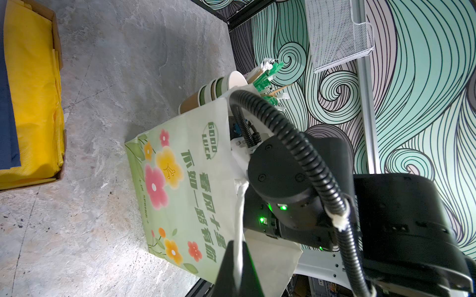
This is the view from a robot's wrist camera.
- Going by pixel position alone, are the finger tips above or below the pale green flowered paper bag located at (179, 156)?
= below
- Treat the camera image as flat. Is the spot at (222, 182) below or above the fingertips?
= above
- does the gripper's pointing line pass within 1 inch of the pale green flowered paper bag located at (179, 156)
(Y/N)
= N
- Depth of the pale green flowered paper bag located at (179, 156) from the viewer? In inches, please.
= 7.5
